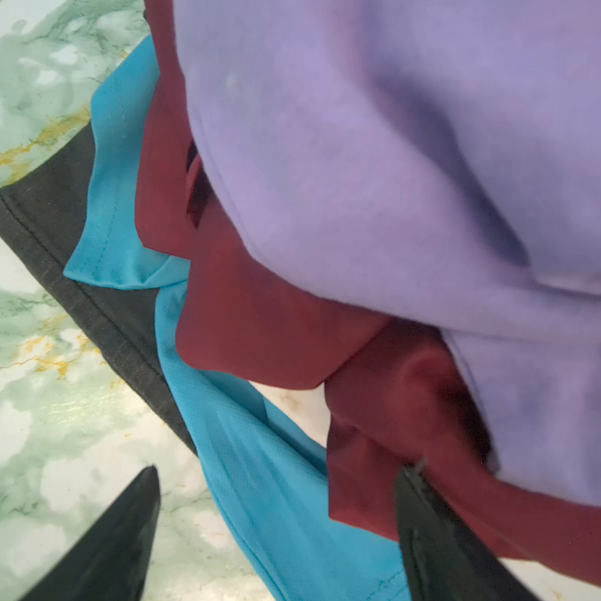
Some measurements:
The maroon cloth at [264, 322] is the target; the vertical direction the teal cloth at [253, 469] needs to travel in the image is up.
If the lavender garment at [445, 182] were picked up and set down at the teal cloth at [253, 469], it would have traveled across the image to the left.
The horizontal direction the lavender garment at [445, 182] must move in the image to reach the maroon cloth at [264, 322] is left.
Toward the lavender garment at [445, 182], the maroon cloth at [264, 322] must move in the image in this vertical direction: up.
